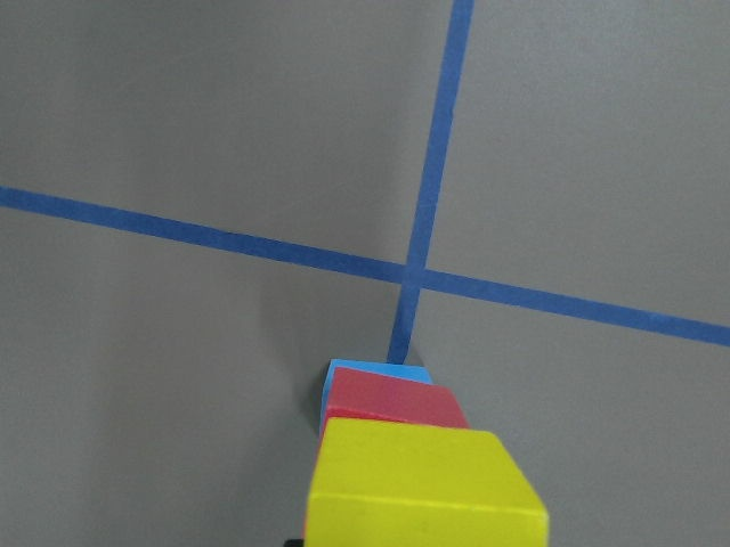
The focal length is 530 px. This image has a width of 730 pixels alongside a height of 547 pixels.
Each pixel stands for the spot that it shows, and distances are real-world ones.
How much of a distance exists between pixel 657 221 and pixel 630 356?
0.070 metres

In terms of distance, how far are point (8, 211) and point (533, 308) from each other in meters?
0.269

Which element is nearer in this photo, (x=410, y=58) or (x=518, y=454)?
(x=410, y=58)

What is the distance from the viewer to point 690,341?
0.890 ft

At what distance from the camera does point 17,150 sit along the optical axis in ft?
0.858

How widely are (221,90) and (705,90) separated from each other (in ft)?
0.776

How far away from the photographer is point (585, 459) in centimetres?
27.8

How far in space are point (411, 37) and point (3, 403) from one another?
0.916ft

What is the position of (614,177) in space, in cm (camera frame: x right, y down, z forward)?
(12.4, -4.9, 26.2)

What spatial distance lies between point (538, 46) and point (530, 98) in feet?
0.082

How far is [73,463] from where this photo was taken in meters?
0.278

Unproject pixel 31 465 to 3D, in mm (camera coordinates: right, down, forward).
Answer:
(-176, 100, 278)

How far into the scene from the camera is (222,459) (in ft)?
0.911

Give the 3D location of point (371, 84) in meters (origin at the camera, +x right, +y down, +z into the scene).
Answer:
(0.003, -0.093, 0.258)

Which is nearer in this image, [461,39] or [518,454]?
[461,39]

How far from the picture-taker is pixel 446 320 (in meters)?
0.270

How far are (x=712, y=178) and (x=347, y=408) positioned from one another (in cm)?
21.7

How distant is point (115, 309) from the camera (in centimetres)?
27.0

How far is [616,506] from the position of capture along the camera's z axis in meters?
0.280

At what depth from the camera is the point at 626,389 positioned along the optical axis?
27.4 centimetres
